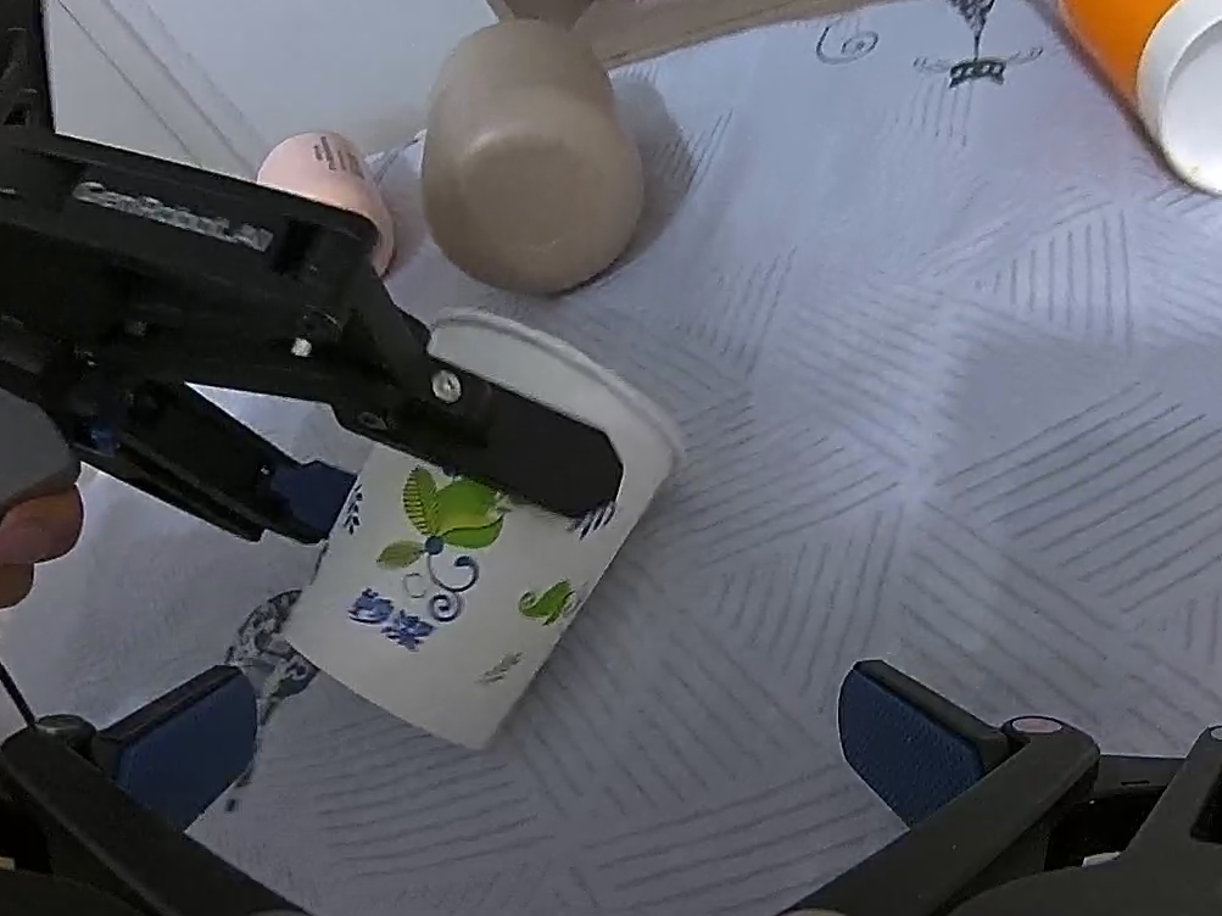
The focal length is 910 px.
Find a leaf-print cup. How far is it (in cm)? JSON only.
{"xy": [444, 592], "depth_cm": 17.9}
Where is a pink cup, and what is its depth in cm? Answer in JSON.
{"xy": [322, 169], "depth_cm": 39.8}
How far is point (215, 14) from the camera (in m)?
1.292
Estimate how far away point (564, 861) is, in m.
0.176
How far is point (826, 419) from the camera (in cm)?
21.7
